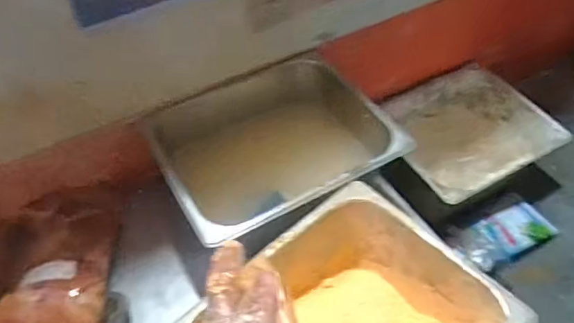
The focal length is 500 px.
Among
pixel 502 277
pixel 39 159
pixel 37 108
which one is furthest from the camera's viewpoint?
pixel 502 277

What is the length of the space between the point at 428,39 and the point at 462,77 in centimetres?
15.7

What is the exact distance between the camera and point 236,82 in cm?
79.8

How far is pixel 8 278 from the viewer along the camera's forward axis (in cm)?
73.1

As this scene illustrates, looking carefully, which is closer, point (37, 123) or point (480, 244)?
point (37, 123)

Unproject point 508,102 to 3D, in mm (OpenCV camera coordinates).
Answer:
(474, -125, 1081)

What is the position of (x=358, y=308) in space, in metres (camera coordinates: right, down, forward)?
(0.091, 0.186, 0.640)

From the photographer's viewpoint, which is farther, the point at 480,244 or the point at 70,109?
the point at 480,244

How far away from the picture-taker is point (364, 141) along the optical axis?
2.754 ft

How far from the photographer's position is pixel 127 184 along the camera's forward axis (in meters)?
0.810

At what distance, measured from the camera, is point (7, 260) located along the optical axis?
731mm

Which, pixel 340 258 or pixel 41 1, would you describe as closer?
pixel 41 1

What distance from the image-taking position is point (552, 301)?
903 millimetres

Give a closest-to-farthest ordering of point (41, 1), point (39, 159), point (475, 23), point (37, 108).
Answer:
point (41, 1) < point (37, 108) < point (39, 159) < point (475, 23)

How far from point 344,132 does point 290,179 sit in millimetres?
119

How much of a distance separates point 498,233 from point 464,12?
0.439 m

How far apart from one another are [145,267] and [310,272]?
245 mm

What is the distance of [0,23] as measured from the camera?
56.1cm

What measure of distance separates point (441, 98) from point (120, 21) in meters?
0.726

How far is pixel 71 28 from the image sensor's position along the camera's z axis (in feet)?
2.002

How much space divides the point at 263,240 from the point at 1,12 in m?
0.395

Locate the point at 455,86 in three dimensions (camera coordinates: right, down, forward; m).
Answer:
(0.369, -0.164, 1.108)

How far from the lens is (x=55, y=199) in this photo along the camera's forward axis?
76.2cm
